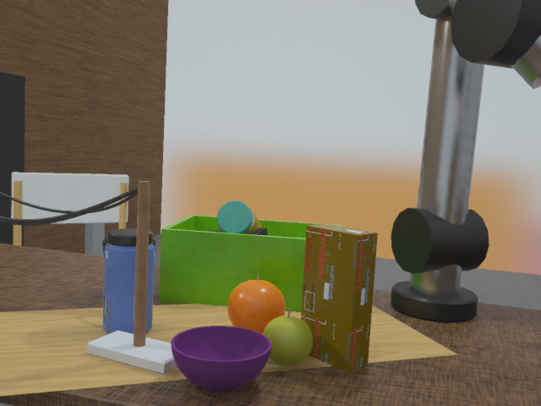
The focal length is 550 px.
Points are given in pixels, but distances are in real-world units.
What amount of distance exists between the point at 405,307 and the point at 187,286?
361mm

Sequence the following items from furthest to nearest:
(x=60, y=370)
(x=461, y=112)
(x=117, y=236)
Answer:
(x=461, y=112)
(x=117, y=236)
(x=60, y=370)

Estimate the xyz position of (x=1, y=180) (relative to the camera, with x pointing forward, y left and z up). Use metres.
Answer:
(2.410, 1.180, 0.098)

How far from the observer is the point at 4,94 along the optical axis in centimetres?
238.8

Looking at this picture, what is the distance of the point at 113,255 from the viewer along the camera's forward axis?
0.718 m

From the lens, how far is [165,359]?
62.9 centimetres

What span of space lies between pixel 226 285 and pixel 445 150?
1.358 feet

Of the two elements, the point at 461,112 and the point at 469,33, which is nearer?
the point at 469,33

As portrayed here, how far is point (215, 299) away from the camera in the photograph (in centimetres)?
90.3

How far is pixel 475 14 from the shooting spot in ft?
2.110

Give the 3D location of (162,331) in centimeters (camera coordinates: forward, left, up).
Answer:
(76.7, 15.1, -17.9)

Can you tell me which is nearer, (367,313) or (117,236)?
(367,313)

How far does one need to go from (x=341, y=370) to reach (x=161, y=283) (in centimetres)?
36.8

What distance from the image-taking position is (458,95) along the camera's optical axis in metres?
0.862

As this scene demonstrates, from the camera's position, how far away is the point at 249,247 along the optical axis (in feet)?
2.916

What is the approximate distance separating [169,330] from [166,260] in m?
0.160

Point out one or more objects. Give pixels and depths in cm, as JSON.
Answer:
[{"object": "jar", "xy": [237, 218], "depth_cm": 92.7}, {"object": "bowl", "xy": [221, 348], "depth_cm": 65.6}, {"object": "box", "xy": [339, 293], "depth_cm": 66.5}]

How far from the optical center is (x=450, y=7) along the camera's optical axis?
0.823m
